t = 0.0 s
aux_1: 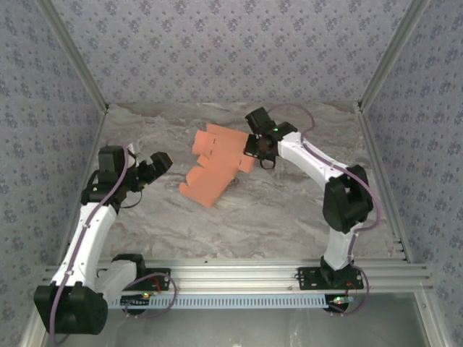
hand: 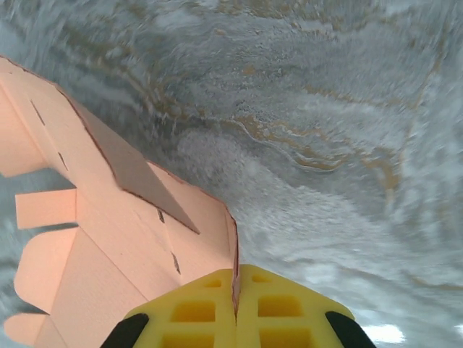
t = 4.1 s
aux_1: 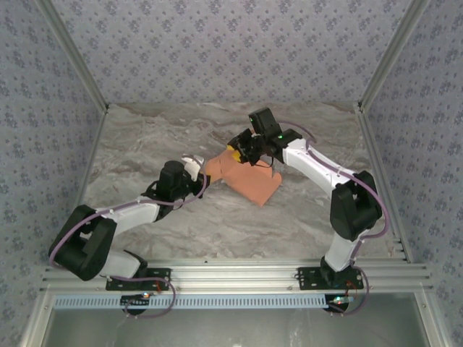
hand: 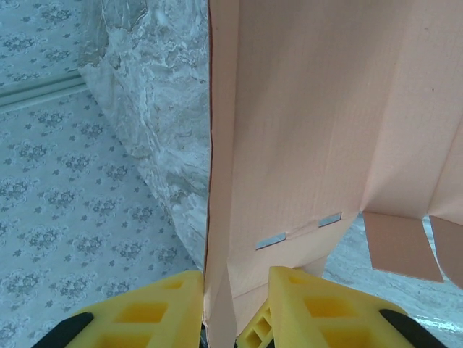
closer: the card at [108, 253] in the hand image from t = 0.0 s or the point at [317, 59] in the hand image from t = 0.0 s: The point at [317, 59] in the hand image from t = 0.0 s.
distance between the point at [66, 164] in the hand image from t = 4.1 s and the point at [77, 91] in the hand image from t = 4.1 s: 18.1 centimetres.
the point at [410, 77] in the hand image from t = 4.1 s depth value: 14.4 centimetres.
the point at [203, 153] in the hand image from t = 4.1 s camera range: 40.4 centimetres.
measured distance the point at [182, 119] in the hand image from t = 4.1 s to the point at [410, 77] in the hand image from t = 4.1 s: 30.8 centimetres.
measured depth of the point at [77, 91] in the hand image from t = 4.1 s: 66.9 centimetres.
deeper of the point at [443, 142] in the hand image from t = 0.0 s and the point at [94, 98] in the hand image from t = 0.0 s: The point at [94, 98] in the hand image from t = 0.0 s.
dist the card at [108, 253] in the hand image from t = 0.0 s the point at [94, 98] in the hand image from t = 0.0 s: 13.9 centimetres.
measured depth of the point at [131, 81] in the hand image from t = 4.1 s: 46.5 centimetres.
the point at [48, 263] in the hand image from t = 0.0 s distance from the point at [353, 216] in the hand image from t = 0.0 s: 27.2 centimetres.
